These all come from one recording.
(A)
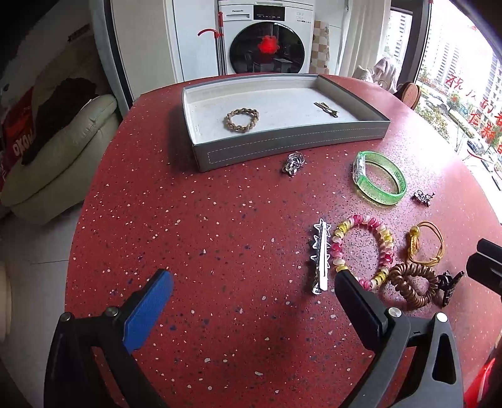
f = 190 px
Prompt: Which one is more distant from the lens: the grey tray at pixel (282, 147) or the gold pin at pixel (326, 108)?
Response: the gold pin

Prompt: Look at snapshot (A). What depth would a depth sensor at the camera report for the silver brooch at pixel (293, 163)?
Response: 20.0 centimetres

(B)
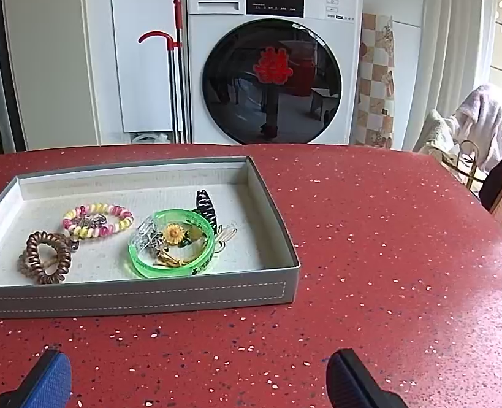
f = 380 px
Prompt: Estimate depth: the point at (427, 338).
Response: 26.6 centimetres

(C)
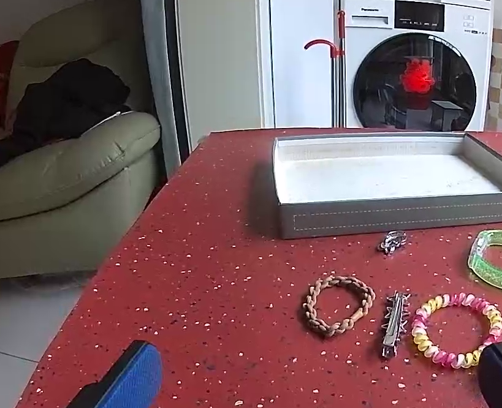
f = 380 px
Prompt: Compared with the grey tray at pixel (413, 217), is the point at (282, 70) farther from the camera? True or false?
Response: true

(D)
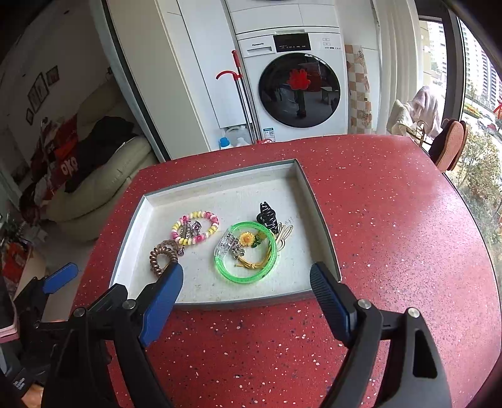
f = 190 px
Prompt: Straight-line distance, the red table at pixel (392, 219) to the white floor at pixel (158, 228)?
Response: 37.9 centimetres

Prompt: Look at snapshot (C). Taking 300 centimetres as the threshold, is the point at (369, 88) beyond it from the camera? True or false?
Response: false

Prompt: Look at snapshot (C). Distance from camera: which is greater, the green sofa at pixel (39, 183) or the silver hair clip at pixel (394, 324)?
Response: the green sofa

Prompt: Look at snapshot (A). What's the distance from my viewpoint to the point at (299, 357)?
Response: 10.6 centimetres

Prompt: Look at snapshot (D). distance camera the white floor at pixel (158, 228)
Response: 31.6 centimetres

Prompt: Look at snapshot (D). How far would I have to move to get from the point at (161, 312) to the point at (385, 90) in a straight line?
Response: 131.6 centimetres

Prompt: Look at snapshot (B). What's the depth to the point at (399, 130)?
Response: 153.9 centimetres

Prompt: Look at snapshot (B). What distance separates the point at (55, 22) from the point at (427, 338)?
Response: 111.8 centimetres

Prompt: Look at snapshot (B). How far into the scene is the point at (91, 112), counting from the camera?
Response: 103.9 centimetres

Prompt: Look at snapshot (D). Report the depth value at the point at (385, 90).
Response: 72.4 centimetres

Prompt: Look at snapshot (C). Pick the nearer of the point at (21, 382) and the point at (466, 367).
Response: the point at (466, 367)

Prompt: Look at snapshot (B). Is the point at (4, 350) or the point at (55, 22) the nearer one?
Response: the point at (4, 350)

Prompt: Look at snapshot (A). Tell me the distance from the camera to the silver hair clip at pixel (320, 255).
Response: 14.0 centimetres

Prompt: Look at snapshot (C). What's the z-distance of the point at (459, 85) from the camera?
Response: 127.6 centimetres

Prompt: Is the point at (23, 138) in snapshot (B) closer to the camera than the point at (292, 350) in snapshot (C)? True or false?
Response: false

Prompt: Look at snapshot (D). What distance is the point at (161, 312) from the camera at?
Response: 7.9 centimetres

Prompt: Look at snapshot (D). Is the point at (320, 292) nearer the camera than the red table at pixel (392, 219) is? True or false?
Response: true

